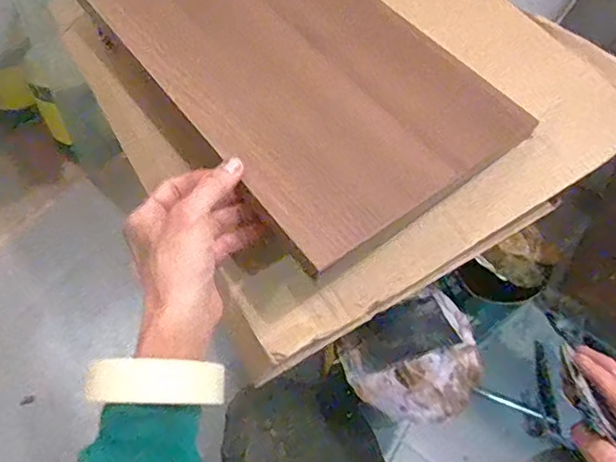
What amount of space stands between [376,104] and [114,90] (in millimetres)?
282

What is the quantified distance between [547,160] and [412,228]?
0.146m

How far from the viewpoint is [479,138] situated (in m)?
0.481

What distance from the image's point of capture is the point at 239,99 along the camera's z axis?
44.9 cm

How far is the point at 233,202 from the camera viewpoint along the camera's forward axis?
429 mm

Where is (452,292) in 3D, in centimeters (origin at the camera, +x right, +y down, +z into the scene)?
(20.3, 8.4, 80.4)

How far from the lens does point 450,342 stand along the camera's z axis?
2.330ft

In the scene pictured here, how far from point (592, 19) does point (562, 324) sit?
20.71 inches

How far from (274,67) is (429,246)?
212 mm

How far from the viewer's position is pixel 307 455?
2.201 ft

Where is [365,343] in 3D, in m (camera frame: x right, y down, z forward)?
(0.067, 0.134, 0.685)

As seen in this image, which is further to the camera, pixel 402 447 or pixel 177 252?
pixel 402 447

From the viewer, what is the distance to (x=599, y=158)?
0.508m

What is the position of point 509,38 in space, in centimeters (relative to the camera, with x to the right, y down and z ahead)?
(21.4, -20.7, 57.1)

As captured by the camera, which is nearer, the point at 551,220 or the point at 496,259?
the point at 496,259

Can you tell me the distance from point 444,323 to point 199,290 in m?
0.441

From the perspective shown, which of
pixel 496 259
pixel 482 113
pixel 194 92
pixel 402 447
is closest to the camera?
pixel 194 92

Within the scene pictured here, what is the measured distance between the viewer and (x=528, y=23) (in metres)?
0.556

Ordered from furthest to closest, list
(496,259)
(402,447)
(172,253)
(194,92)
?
(402,447)
(496,259)
(194,92)
(172,253)

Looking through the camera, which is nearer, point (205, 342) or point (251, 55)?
point (205, 342)

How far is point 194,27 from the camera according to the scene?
0.496 meters

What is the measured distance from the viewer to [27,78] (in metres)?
0.929

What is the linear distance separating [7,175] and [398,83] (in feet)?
2.875
